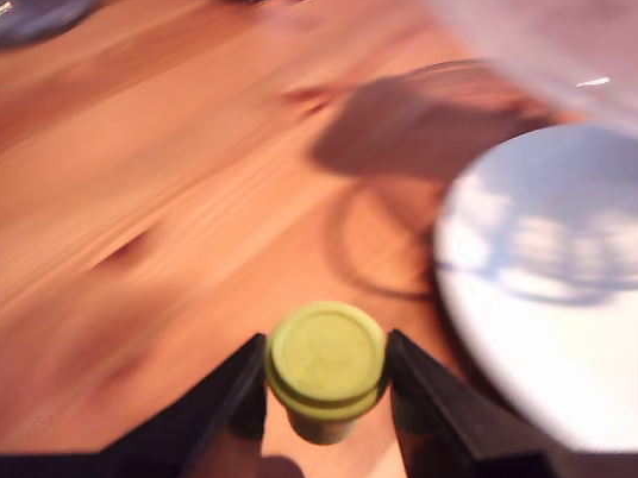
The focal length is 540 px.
Please verify whether the lens is less than 6 centimeters from the green coffee capsule at (x=325, y=364). Answer yes or no.

No.

Please verify whether the lens is less than 11 centimeters from the white plate at (x=567, y=295). Answer yes or no.

No.

Please verify whether the lens is less than 16 centimeters from the surface at (x=629, y=200). Answer yes or no.

No.

Please verify whether the lens is less than 40 centimeters from the surface at (x=137, y=396). Answer yes or no.

Yes.

Please verify whether the lens is less than 8 centimeters from the surface at (x=633, y=408). Answer yes or no.

No.

Please verify whether the lens is less than 20 centimeters from the surface at (x=396, y=31). Answer yes or no.

No.

